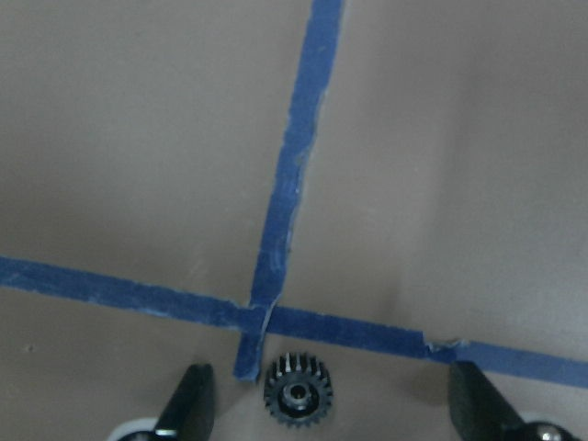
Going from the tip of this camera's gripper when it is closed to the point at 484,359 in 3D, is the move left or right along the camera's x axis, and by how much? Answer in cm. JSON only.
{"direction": "right", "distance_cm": 5.2}

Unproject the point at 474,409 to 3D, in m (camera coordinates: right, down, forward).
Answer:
(0.054, 0.056, 0.128)

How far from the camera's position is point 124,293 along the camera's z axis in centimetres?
13.5

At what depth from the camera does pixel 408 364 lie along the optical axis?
14.4 cm

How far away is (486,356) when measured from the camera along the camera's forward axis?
5.71 inches

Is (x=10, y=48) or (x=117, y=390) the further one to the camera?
(x=117, y=390)

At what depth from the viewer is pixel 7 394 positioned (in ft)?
0.458

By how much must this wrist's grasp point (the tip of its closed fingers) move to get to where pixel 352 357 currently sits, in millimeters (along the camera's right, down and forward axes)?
(6, -12, -17)

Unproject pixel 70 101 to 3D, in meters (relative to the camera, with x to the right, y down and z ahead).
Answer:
(-0.066, -0.035, 0.124)

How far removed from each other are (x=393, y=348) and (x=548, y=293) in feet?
0.180

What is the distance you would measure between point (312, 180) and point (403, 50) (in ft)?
0.154

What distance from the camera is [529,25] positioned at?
0.126 metres

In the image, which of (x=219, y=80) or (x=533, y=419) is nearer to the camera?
(x=219, y=80)

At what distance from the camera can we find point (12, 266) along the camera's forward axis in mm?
132

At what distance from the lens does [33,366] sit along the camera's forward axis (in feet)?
0.453

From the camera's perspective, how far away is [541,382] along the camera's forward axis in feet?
0.485

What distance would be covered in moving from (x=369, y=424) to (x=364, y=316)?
0.040 m

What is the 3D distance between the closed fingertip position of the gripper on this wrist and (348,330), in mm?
30

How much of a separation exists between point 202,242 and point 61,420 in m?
0.078

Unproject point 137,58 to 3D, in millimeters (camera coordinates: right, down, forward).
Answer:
(-46, -47, 123)

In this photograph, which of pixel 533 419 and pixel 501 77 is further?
pixel 533 419

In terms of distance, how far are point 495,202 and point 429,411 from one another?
2.95 inches

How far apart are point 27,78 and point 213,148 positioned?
0.057 metres

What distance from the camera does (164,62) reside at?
12.4 centimetres
